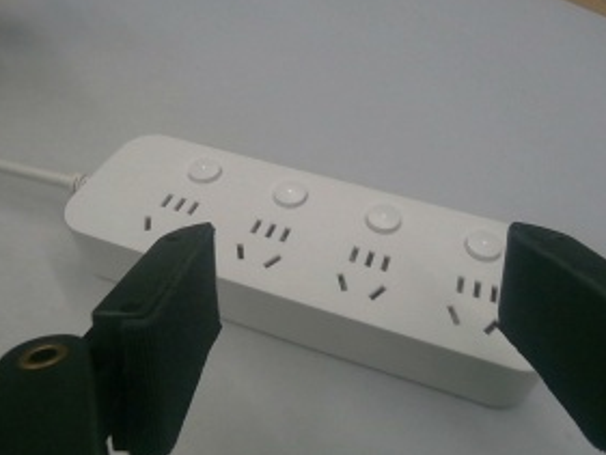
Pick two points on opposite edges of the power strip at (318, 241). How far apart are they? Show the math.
Physical size ≈ 7.2 cm
Opposite edges: (287, 338), (337, 182)
Size in the image = √((337 − 287)² + (338 − 182)²) = 164 px
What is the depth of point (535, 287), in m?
0.090
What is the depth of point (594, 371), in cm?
7.6
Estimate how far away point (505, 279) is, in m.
0.105
